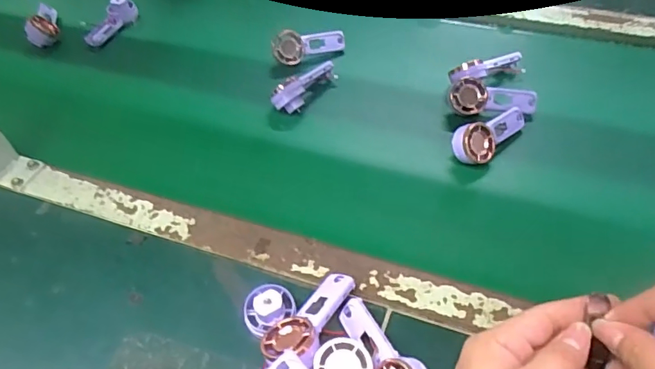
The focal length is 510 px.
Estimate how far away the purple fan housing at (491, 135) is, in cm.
51.7
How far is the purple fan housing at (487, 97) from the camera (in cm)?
54.4
